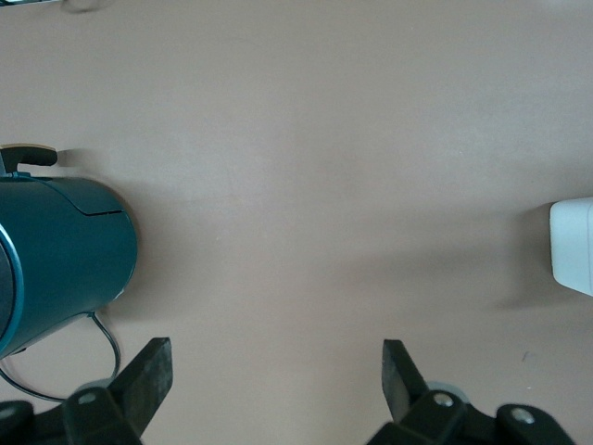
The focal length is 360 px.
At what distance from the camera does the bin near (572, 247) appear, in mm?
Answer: 543mm
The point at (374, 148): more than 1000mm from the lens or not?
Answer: nope
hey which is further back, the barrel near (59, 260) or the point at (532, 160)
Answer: the point at (532, 160)
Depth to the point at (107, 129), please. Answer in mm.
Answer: 599mm
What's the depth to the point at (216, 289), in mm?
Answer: 618mm
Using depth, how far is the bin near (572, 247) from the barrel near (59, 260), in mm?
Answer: 711mm
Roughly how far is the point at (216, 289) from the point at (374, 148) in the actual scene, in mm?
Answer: 359mm
